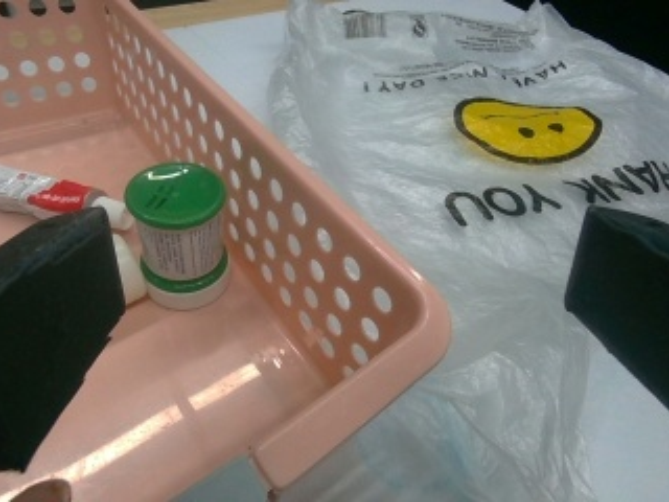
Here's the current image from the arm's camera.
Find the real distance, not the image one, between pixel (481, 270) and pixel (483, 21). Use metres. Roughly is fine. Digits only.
0.34
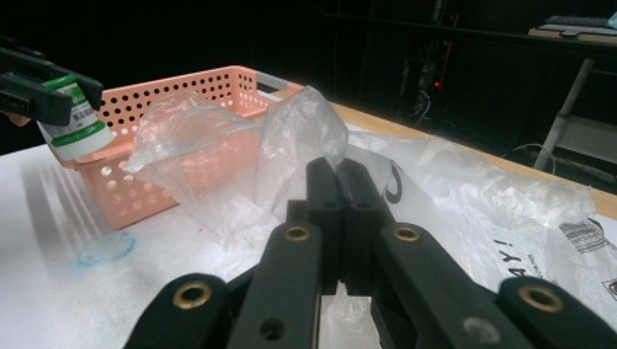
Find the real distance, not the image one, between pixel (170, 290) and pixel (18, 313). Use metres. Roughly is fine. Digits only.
0.28
